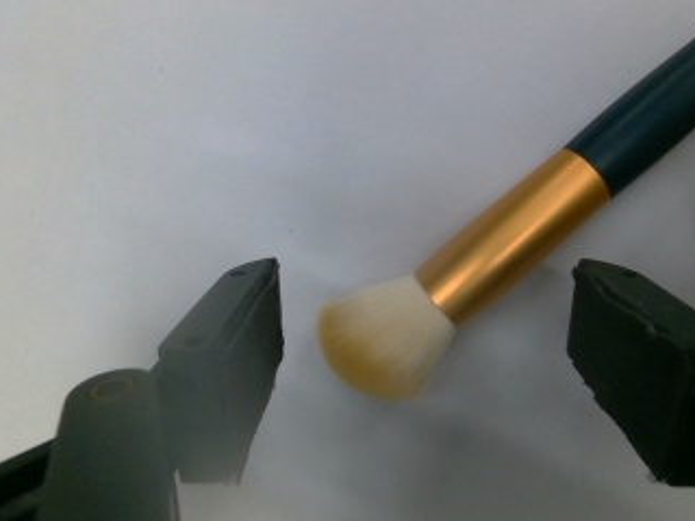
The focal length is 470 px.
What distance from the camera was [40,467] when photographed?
0.206ft

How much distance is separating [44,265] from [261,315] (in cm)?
10.4

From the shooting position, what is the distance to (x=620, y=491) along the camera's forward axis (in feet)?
0.381

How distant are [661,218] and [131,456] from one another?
12.0 centimetres

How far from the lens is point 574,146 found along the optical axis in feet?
0.336

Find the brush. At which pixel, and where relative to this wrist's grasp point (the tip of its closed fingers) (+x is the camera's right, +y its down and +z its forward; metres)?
(487, 270), offset (0.014, -0.004, -0.008)

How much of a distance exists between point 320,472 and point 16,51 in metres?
0.157

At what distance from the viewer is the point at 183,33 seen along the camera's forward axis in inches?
5.44

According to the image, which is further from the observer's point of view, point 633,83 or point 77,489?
point 633,83

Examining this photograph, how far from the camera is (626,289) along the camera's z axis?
77mm

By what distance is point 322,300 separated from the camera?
133mm

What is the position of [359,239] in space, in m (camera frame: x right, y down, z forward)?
(0.004, -0.006, 0.129)

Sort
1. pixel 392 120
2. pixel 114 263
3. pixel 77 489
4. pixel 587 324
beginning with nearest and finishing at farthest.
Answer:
pixel 77 489 < pixel 587 324 < pixel 392 120 < pixel 114 263

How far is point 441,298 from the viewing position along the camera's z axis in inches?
4.12

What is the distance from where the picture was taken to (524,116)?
116mm

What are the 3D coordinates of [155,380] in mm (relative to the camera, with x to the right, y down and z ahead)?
(-27, 17, 69)

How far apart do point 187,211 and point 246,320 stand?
0.072 m

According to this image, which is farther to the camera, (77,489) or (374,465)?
(374,465)
